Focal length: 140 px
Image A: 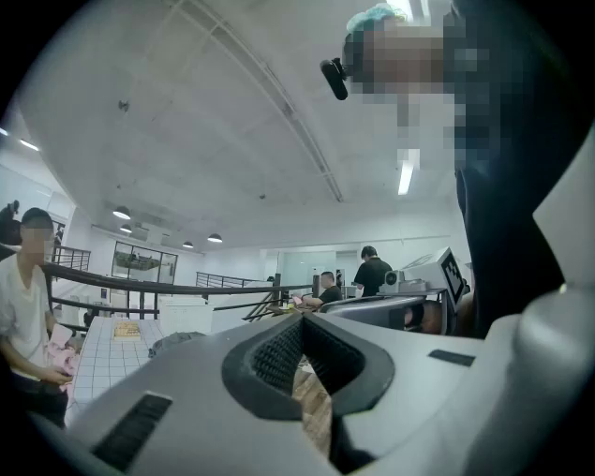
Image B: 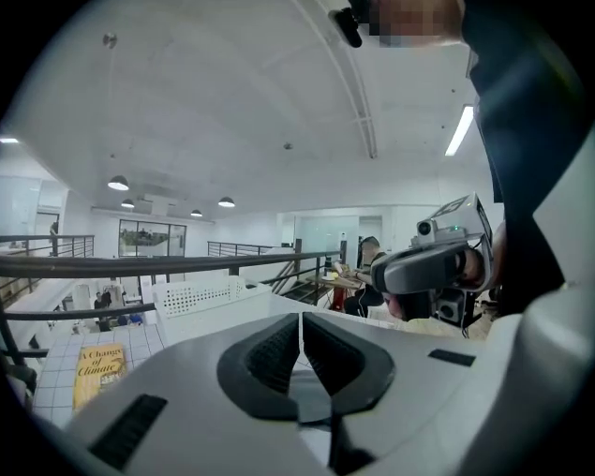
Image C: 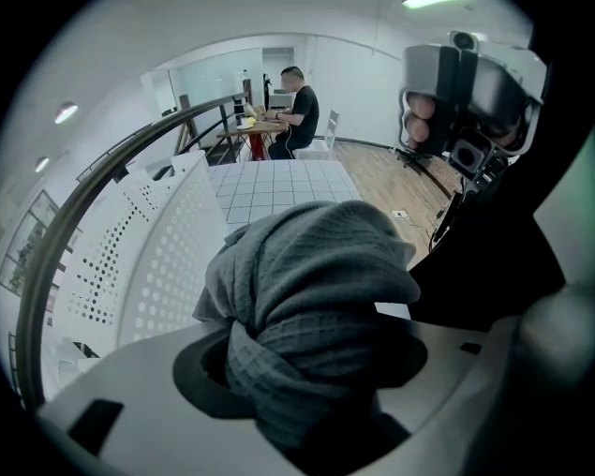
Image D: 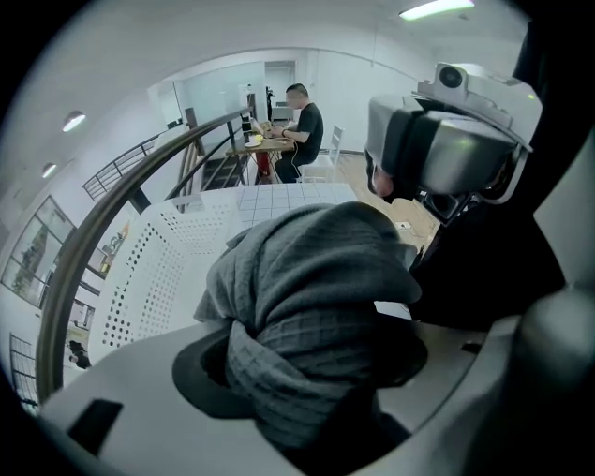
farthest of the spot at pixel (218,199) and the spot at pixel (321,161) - the spot at pixel (321,161)
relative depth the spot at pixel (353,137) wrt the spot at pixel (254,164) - 0.5 meters
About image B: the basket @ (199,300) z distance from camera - 0.5 meters
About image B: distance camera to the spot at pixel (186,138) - 2.6 meters
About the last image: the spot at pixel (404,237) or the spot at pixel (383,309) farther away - the spot at pixel (404,237)
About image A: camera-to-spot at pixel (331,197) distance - 4.0 meters
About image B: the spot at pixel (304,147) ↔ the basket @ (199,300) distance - 3.9 meters
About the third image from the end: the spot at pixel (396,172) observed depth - 2.8 meters
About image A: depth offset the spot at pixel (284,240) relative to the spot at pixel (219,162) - 1.5 meters
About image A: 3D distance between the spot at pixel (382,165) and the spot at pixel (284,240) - 3.3 meters
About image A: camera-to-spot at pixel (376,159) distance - 2.5 meters
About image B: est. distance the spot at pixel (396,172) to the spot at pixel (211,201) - 7.5 meters
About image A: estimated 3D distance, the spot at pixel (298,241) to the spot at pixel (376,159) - 2.9 meters
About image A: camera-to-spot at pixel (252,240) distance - 5.1 meters
